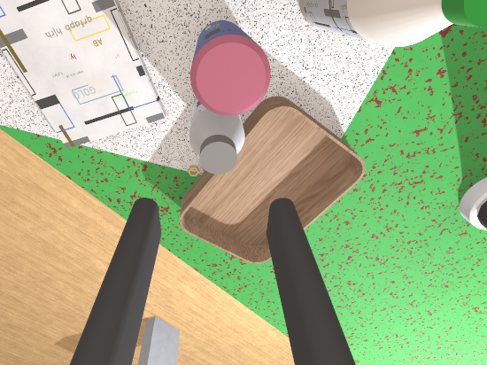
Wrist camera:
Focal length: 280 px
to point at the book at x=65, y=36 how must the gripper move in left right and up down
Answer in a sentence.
To aim the arm at the book at x=65, y=36, jog it 14.8 centimetres left and 4.5 centimetres up.
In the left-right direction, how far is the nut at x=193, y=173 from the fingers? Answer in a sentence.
The side-to-side move that centers the gripper on the nut at x=193, y=173 is 2.9 centimetres left.
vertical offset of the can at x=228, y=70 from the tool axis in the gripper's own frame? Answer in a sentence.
In tool coordinates, the vertical delta from the gripper's pointing axis to the can at x=228, y=70 is 3.8 centimetres up.
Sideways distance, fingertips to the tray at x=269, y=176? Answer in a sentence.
The horizontal offset in the image from the tool tip to the tray at x=269, y=176 is 7.3 centimetres right.
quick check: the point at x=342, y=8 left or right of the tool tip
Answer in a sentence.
For alignment with the point at x=342, y=8, the direction of travel is right.
